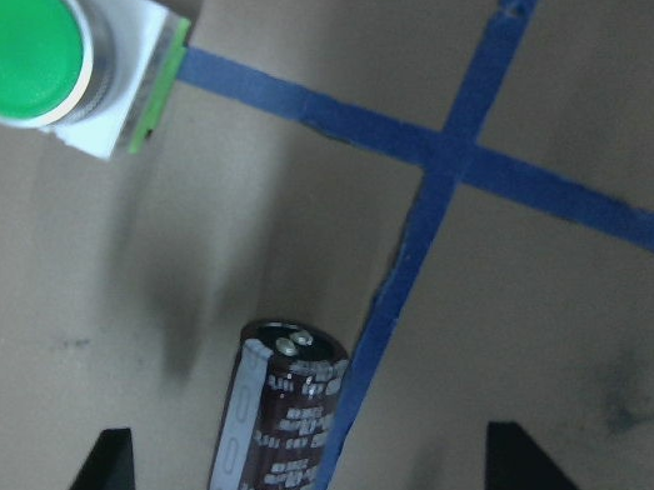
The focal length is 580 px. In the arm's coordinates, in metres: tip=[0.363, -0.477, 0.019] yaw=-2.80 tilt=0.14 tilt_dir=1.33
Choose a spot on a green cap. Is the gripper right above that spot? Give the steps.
Green cap: pixel (15, 44)
Going straight down, the gripper lands at: (304, 438)
Offset right in the picture ≈ -0.052 m
Offset up in the picture ≈ 0.102 m
Picture right, in the arm's axes = (cos(yaw), sin(yaw)) = (cos(-2.80), sin(-2.80)) = (-0.942, -0.335)
Picture up, in the arm's axes = (-sin(yaw), cos(yaw)) = (0.335, -0.942)
Move = offset right · picture right + offset up · picture up = -0.052 · (-0.942, -0.335) + 0.102 · (0.335, -0.942) = (0.083, -0.079) m
New position = tip + move = (0.363, -0.477) + (0.083, -0.079) = (0.446, -0.556) m
Length of the move = √(0.083² + (-0.079)²) = 0.115 m
Lined up (within 0.02 m)? 0.115 ≥ 0.02, so no
